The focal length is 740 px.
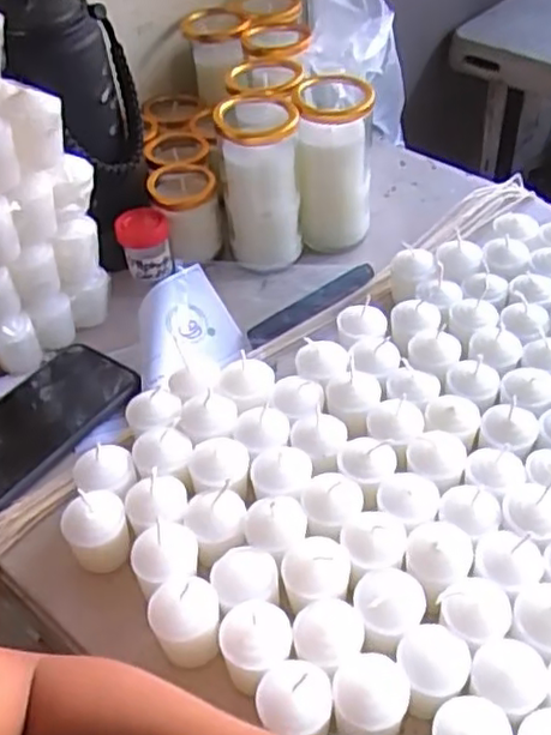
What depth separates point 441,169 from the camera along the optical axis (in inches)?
32.09

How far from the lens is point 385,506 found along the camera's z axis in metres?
0.458

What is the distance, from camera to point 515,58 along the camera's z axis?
1.057 metres

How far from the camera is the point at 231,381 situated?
1.757 ft

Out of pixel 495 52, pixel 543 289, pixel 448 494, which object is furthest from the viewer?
pixel 495 52

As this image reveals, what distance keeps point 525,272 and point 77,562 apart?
1.363ft

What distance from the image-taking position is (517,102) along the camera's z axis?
3.682 feet

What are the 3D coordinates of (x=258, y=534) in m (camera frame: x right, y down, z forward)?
(-0.010, 0.101, 0.452)

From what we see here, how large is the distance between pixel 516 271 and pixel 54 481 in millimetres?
403

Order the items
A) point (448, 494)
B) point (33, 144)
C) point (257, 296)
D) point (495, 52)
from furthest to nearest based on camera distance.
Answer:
point (495, 52) > point (257, 296) > point (33, 144) > point (448, 494)

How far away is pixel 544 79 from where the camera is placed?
1026 millimetres

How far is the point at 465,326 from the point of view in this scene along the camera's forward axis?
57.9cm

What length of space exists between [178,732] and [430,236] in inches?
21.17

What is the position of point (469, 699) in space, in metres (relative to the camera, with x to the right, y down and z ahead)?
(0.100, 0.170, 0.374)

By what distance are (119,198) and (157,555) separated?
0.351 metres

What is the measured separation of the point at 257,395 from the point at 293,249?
8.37 inches

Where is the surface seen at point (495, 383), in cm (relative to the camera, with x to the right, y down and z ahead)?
(15.9, 1.1, 53.0)

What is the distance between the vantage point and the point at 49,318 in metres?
0.614

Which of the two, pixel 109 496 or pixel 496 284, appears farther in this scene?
pixel 496 284

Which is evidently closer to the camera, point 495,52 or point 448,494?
point 448,494

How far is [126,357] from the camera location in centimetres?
63.3

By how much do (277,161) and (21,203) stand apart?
0.685ft

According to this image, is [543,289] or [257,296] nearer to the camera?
[543,289]
